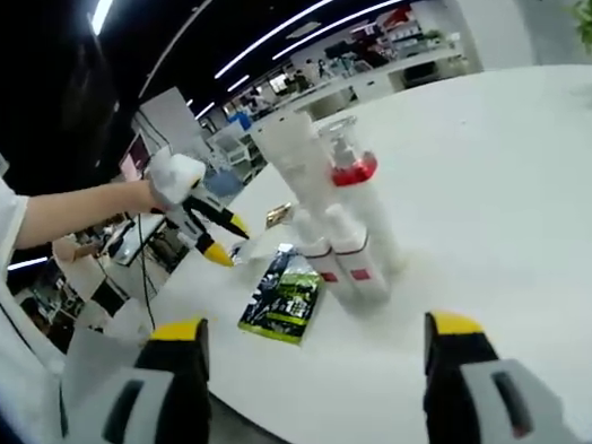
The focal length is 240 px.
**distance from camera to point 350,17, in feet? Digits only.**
11.9

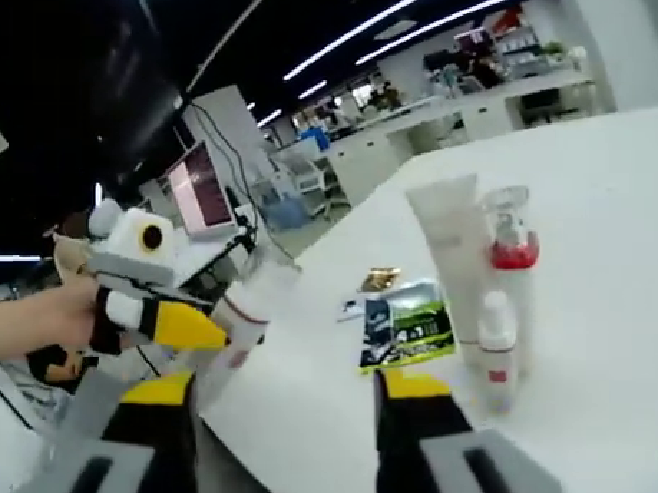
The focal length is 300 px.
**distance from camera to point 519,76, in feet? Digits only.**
8.6

